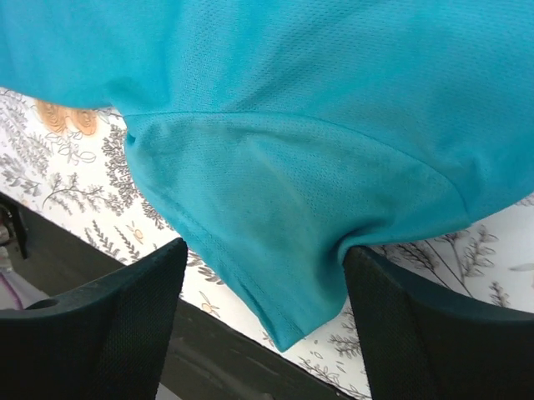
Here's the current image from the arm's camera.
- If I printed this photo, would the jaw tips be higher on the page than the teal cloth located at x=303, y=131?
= no
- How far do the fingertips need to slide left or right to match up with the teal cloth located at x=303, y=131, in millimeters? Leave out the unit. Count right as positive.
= 16
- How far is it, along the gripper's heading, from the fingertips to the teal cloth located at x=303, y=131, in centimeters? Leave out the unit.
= 2.7
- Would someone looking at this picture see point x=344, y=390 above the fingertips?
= no
